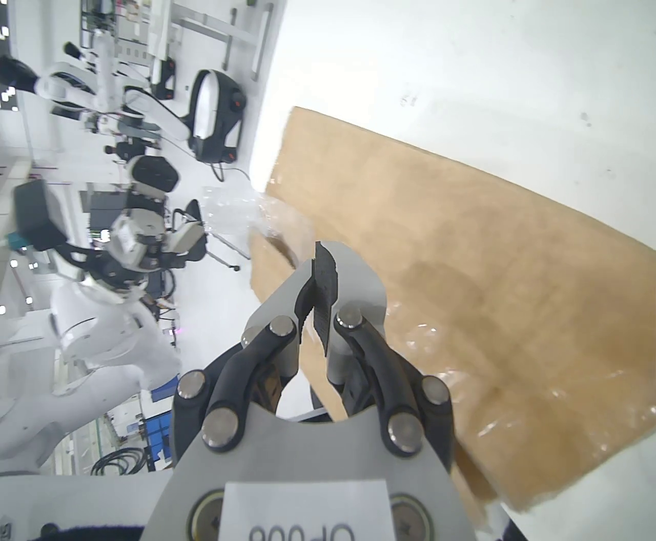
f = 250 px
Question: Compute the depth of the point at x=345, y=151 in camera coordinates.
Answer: Roughly 0.181 metres

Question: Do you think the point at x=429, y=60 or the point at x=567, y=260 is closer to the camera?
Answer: The point at x=567, y=260

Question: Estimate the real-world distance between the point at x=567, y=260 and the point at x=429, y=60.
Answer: Roughly 0.305 metres

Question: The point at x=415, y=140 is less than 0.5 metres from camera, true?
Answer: Yes

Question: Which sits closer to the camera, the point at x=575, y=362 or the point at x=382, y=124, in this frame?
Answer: The point at x=575, y=362

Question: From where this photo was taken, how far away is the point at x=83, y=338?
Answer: Roughly 0.302 metres

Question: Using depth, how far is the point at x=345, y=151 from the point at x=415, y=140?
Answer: Roughly 0.175 metres

